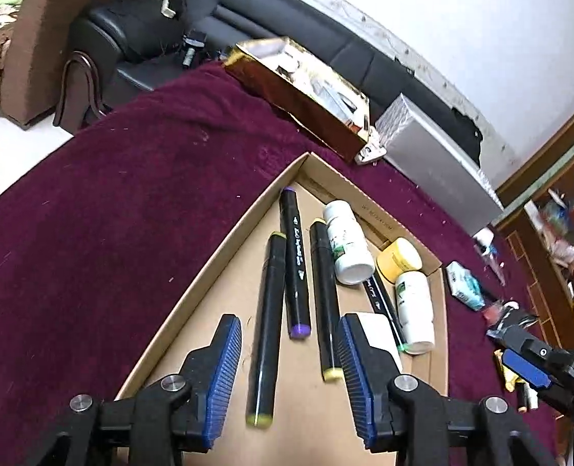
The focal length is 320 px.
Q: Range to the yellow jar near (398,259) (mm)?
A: around 300 mm
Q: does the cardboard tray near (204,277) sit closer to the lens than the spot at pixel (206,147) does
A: yes
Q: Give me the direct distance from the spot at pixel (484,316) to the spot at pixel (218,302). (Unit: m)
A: around 0.435 m
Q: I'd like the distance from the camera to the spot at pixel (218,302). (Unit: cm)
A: around 19.3 cm
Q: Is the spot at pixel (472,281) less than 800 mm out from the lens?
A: yes
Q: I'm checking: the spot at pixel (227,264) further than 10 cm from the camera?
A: yes
